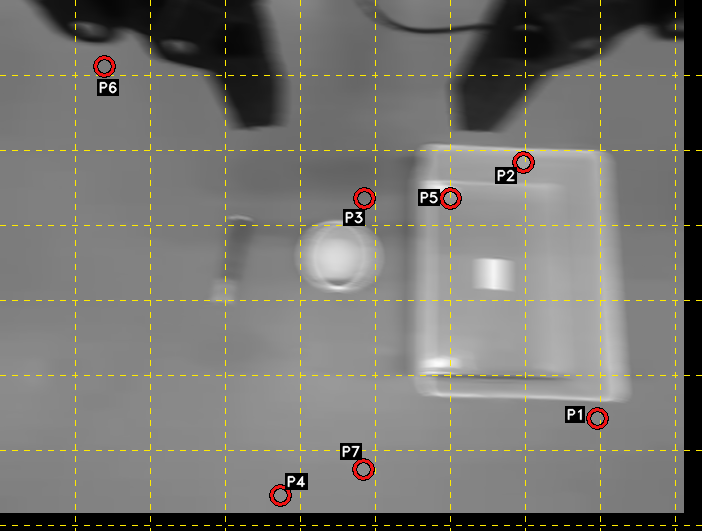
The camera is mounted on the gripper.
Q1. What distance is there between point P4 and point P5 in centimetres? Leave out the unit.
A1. 49.8

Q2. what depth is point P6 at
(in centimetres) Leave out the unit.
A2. 67.8

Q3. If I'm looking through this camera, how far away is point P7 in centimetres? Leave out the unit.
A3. 57.7

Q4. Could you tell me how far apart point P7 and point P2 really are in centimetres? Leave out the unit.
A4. 49.0

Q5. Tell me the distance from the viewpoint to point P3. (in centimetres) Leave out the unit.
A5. 63.9

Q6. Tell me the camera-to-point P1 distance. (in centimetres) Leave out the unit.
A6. 58.7

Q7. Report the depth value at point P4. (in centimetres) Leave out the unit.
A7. 57.2

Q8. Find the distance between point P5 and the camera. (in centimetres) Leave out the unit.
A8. 63.9

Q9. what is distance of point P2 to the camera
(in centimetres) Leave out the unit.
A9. 58.7

